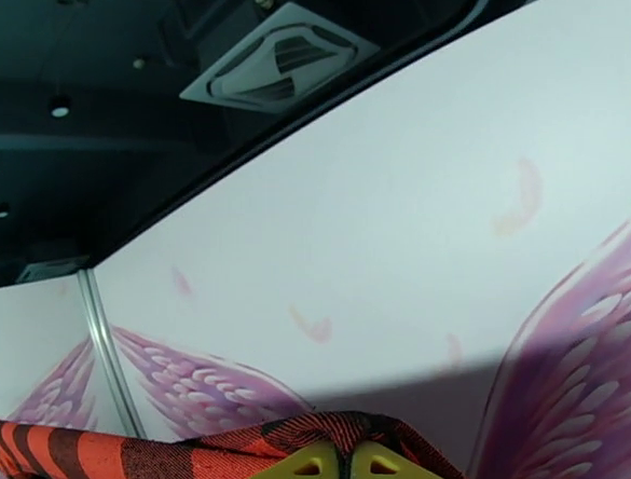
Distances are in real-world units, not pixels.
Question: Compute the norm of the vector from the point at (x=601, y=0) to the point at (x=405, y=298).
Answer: My estimate is 35.9 cm.

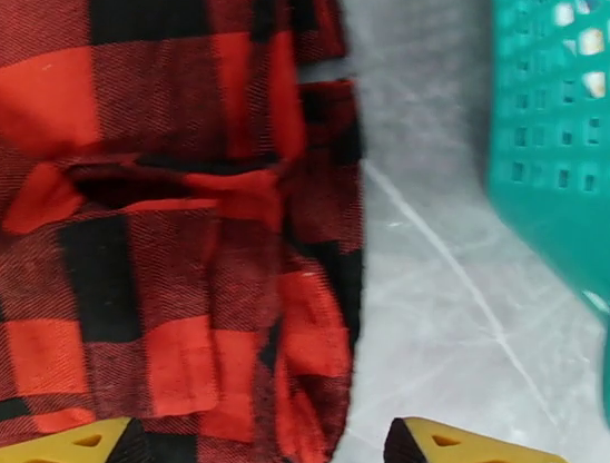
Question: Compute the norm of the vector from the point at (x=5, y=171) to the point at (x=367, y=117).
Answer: My estimate is 11.7 cm.

